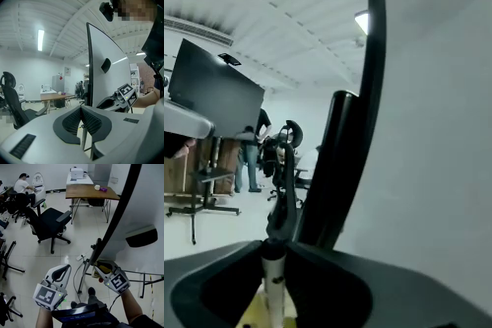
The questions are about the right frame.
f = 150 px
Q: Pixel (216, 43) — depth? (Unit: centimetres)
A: It's about 163.7 centimetres away.
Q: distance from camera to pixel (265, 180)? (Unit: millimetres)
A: Its depth is about 3386 millimetres.
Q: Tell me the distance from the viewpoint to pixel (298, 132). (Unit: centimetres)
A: 82.2 centimetres from the camera.
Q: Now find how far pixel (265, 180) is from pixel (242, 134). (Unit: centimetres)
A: That's roughly 206.5 centimetres.
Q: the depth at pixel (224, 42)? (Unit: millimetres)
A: Looks like 1712 millimetres.
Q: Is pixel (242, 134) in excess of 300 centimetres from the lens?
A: No
